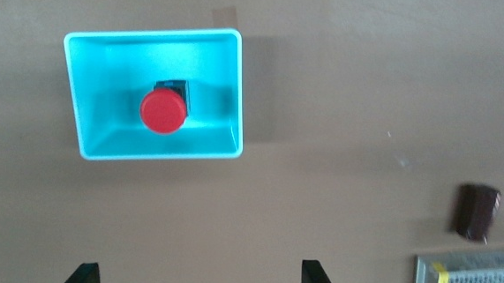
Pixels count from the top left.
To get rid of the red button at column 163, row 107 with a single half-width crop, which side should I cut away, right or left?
Left.
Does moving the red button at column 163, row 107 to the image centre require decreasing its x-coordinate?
No.
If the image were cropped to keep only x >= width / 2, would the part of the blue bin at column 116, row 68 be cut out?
Yes.
